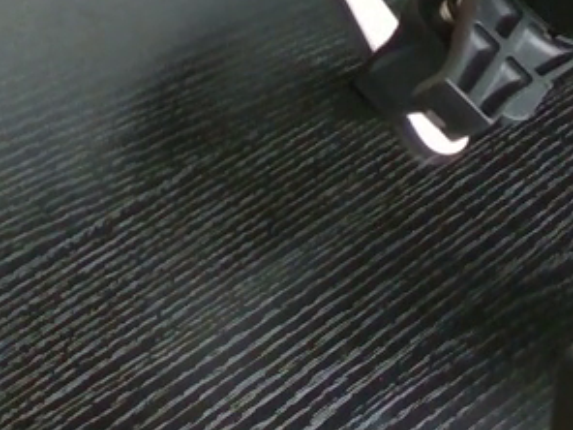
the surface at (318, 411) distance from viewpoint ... 39.4 cm
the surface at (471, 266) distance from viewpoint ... 44.3 cm
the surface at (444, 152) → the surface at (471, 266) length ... 4.6 cm
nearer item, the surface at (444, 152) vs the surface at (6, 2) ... the surface at (6, 2)
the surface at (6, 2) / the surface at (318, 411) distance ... 17.4 cm
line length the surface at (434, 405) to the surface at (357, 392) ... 3.0 cm
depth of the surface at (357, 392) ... 40.3 cm
